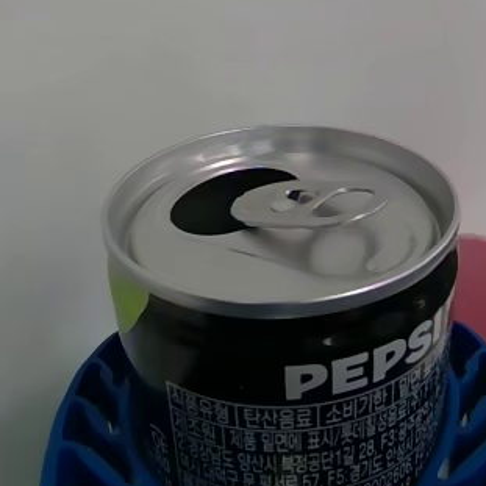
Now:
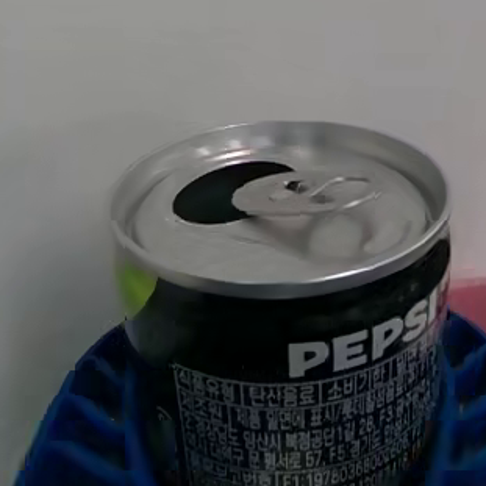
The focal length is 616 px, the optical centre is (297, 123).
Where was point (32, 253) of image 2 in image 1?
[149, 150]
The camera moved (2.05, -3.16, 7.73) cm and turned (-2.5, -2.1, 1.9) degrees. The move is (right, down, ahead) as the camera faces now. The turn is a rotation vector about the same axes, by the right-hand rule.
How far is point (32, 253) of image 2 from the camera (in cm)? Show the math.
Same point in image 1: (149, 150)
Lens distortion: small
Without the rotation = (149, 150) rotated by (2.5, 2.1, -1.9) degrees = (173, 127)
Disparity in x = 173 - 32 = 141 px
Pixels from centre = 173 - 297 = -124 px
Depth = (focal length * move right - pixels from centre * move ahead) / disparity = (616 * 2.05 - (-124) * 7.73) / 141 = (1262.8 - (-958.52)) / 141 = 2221.32 / 141 = 15.8 cm
